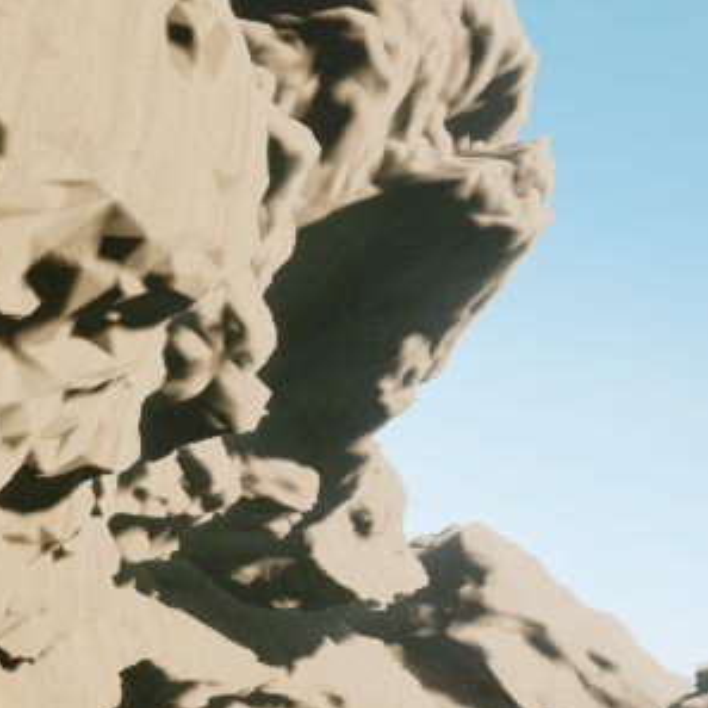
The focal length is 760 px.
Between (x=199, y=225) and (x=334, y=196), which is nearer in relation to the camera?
(x=199, y=225)

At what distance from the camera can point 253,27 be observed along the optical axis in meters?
28.1

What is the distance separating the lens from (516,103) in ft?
149

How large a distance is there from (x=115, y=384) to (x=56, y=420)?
1.46 m

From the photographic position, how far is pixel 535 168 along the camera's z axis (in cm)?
4343

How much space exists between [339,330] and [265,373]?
4.74 meters

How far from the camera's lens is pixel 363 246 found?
1542 inches

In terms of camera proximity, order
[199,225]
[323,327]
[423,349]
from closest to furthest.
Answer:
1. [199,225]
2. [323,327]
3. [423,349]

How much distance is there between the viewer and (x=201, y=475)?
33312mm

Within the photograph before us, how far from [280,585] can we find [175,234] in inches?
1518

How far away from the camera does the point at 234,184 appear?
1543 cm

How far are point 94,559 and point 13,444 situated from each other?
33.1 ft

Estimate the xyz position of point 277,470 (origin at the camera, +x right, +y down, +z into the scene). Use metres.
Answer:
(-4.44, 6.52, 41.98)

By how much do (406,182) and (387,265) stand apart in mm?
4433

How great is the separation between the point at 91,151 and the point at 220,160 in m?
4.12

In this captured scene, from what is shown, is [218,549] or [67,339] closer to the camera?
[67,339]

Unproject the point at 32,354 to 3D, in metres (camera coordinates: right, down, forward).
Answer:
(-5.24, 0.00, 11.88)

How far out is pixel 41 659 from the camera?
66.8ft

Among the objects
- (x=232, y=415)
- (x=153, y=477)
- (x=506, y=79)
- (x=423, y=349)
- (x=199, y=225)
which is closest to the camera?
(x=199, y=225)

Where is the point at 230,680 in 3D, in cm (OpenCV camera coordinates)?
(-669, 1721, 3915)

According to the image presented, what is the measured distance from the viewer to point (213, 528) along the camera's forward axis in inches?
1762

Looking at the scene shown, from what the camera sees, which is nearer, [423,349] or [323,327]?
[323,327]

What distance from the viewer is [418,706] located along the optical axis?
54363mm
